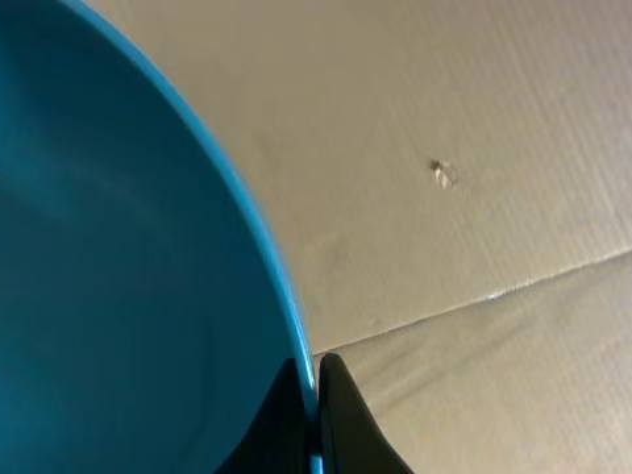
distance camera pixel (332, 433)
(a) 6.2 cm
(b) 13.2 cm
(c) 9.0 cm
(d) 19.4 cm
a

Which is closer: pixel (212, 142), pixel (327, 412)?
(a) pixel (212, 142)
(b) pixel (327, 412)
b

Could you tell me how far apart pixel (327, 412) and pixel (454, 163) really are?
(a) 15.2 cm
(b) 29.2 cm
b

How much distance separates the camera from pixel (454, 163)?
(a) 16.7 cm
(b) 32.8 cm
b

